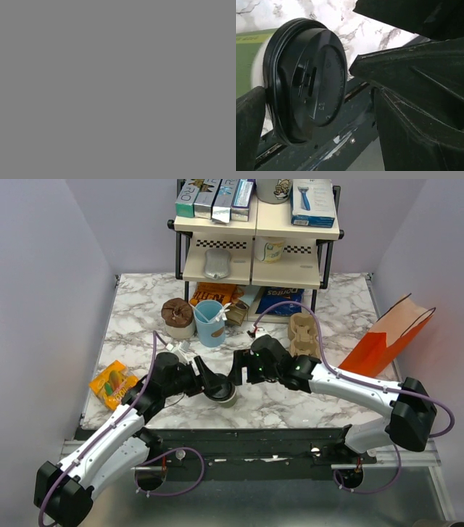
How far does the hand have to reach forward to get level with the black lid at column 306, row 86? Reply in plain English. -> 0.8 cm forward.
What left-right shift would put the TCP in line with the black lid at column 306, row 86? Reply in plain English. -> It's 0.9 cm left.
